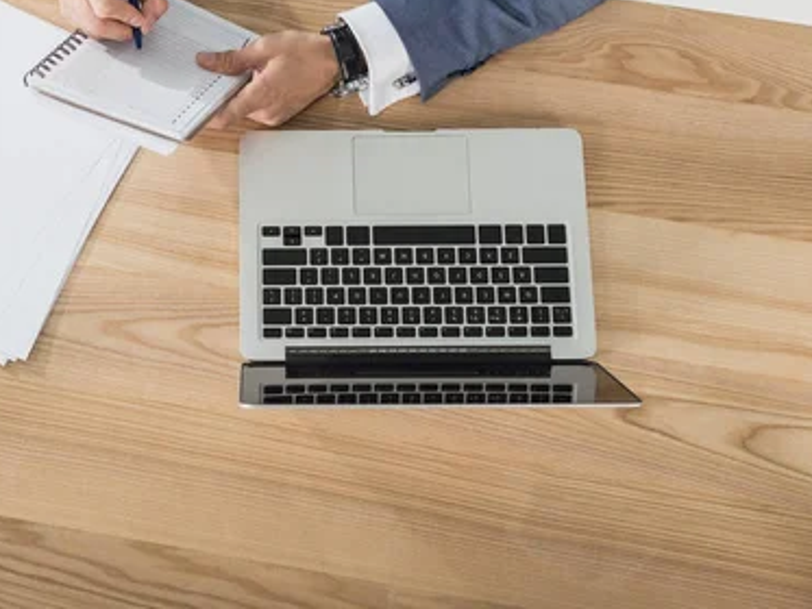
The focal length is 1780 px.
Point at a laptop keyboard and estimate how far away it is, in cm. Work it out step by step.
Pixel: (416, 281)
Opposite edges: (260, 281), (569, 281)
Apparent size = 569 - 260 = 309 px
Real size: about 26.0 cm
Depth = focal length * real size / apparent size = 1780 * 26.0 / 309 = 149.8 cm
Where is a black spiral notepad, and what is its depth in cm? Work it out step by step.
Pixel: (146, 72)
Opposite edges: (29, 85), (255, 38)
Apparent size = sqrt((255 - 29)^2 + (85 - 38)^2) = 231 px
Real size: about 20.1 cm
Depth = focal length * real size / apparent size = 1780 * 20.1 / 231 = 154.9 cm
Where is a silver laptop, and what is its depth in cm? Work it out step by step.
Pixel: (419, 268)
Opposite edges: (240, 251), (588, 290)
Apparent size = sqrt((588 - 240)^2 + (290 - 251)^2) = 350 px
Real size: about 29.6 cm
Depth = focal length * real size / apparent size = 1780 * 29.6 / 350 = 150.5 cm
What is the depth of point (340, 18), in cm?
154.9
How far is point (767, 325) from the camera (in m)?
1.508
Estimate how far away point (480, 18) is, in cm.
154.0
